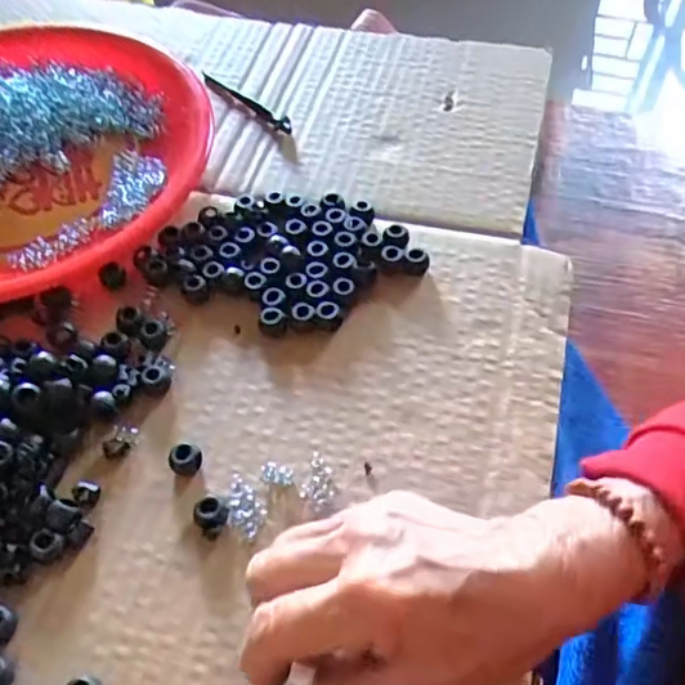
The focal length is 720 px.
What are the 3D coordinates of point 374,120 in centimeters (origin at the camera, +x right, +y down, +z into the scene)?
(2.1, -15.1, 48.9)

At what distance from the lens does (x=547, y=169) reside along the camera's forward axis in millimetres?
505

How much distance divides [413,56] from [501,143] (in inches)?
4.25

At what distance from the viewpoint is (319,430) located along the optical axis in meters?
0.356

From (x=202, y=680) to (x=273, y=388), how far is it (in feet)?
0.462

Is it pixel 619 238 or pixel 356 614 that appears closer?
pixel 356 614

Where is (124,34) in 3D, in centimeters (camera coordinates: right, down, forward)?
(-15.8, -22.3, 52.0)

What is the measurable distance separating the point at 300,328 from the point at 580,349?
6.16 inches

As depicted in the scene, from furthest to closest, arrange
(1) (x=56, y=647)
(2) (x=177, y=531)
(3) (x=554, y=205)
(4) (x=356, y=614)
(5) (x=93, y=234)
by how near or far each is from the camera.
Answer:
(3) (x=554, y=205) > (5) (x=93, y=234) > (2) (x=177, y=531) > (1) (x=56, y=647) > (4) (x=356, y=614)

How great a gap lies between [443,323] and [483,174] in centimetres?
12.2

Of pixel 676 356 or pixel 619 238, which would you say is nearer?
pixel 676 356

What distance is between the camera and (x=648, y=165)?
0.502 m

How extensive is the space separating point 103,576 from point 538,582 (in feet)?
0.613

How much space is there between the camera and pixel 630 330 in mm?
414

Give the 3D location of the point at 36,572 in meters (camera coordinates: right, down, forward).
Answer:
(-0.133, 0.100, 0.313)

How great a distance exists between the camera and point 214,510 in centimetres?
32.2

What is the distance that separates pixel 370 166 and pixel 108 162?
0.551 ft

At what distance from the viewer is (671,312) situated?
423 mm

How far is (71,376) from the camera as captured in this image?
36.0 cm

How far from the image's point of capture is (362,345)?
1.256ft

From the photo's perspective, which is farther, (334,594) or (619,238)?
(619,238)

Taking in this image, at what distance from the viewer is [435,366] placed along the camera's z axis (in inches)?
14.79

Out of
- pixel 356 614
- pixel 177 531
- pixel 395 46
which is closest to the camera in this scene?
pixel 356 614
